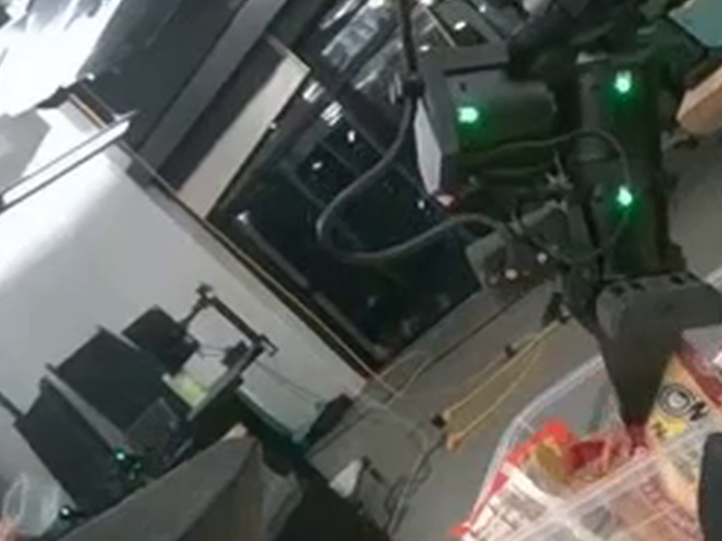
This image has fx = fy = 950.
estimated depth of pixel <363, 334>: 5.30 m
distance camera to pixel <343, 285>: 5.28 m
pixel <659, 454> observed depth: 0.49 m
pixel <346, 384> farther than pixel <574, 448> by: 4.73 m
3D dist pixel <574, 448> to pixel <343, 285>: 4.71 m
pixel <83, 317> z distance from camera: 4.73 m
